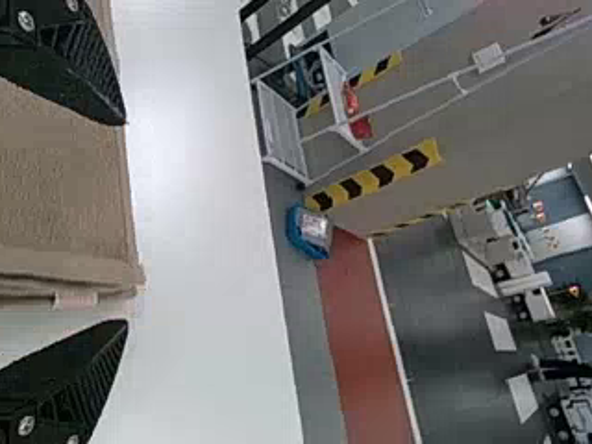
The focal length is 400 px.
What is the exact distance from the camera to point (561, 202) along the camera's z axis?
36.144ft

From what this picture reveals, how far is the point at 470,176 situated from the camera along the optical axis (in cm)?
228.2

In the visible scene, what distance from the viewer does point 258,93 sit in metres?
2.238

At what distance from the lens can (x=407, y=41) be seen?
2.255m

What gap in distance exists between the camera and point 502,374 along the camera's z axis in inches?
213.78

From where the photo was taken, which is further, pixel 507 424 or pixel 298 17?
pixel 507 424

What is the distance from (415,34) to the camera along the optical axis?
2.240m

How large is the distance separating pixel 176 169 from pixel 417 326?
3378mm

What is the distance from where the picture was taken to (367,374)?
2428mm

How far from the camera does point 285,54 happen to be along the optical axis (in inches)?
114.38

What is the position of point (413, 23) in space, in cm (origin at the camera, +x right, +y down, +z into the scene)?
(65.7, -111.6, 225.5)

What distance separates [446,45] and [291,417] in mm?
2193

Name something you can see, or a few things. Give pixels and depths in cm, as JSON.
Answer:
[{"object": "small pale tag", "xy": [74, 300], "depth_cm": 23.2}]

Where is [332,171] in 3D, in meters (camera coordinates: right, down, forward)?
(0.203, -0.289, 2.289)

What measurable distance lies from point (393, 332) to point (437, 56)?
74.14 inches

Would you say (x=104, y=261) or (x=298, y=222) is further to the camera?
(x=298, y=222)

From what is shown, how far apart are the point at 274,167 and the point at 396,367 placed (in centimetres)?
164.8

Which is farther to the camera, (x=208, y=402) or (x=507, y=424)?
(x=507, y=424)
